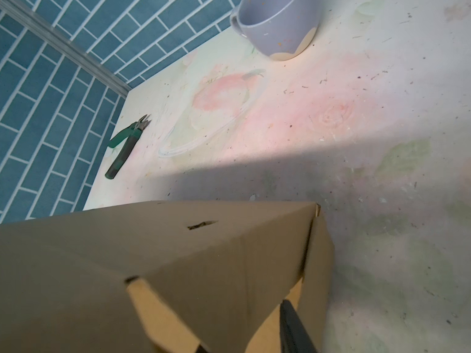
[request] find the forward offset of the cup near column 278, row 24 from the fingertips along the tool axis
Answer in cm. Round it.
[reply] About 27 centimetres.
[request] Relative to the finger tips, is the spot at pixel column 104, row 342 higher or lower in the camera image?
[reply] The spot at pixel column 104, row 342 is lower in the camera image.
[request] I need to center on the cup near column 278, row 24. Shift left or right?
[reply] I'd say right.
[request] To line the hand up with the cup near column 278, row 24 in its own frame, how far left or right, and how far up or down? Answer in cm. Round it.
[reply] Move the gripper 3 centimetres to the right and 15 centimetres up.
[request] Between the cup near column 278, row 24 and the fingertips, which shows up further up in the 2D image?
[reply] In the 2D image, the cup near column 278, row 24 appears further up.
